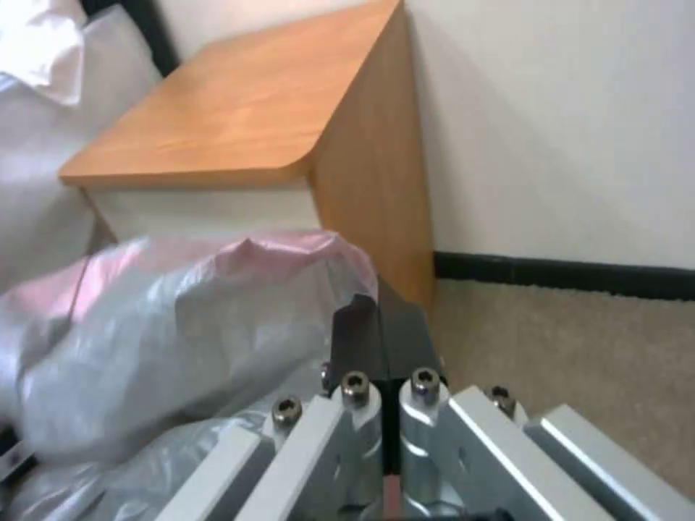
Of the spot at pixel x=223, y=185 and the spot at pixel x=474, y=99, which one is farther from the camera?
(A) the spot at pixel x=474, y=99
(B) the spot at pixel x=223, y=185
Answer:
A
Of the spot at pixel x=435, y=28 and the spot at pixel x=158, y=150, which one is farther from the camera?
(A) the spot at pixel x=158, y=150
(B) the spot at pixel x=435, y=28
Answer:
B
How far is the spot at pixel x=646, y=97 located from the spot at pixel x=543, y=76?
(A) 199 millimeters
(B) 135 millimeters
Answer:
B
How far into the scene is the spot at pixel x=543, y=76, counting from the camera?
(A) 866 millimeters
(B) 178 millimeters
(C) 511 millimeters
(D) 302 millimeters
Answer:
C
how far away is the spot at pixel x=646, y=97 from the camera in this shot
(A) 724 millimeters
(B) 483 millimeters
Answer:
B
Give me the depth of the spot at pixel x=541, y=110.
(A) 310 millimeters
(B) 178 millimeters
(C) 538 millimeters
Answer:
C
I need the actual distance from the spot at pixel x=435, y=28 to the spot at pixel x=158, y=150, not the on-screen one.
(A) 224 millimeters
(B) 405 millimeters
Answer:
B
